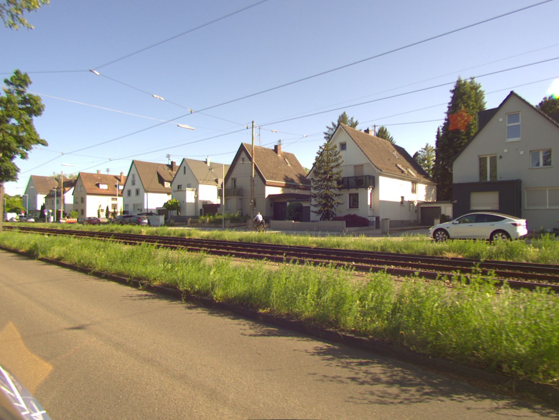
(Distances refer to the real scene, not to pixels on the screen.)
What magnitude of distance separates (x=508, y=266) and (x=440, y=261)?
1.97 m

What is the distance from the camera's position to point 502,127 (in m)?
25.5

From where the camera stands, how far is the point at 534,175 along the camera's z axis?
2411 centimetres

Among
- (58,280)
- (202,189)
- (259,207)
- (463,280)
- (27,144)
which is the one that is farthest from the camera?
(202,189)

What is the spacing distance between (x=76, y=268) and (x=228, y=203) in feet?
117

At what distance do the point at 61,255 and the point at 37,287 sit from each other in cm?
352

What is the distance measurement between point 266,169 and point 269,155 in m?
4.49

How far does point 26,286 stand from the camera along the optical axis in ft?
27.5

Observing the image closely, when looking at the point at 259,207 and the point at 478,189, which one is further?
the point at 259,207

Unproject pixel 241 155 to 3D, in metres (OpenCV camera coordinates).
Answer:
(-4.97, -6.81, 45.39)

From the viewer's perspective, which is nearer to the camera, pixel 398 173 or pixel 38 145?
pixel 38 145

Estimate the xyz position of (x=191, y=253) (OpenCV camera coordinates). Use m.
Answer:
(-4.28, 2.06, 17.19)

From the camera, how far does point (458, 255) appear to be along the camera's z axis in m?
11.9

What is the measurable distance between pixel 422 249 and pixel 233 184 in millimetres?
36811

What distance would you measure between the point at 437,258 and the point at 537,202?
17.6 metres

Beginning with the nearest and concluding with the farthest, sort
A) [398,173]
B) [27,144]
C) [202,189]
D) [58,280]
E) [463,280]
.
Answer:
[463,280] → [58,280] → [27,144] → [398,173] → [202,189]

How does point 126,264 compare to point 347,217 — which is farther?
point 347,217

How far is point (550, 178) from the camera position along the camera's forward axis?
23.5 meters

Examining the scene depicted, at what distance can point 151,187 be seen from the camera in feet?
215

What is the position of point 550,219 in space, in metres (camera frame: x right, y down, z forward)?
(18.59, 0.65, 23.50)

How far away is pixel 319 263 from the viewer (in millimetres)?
12274

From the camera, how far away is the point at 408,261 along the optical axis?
40.5 feet

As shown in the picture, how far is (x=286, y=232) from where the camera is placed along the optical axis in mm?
31970
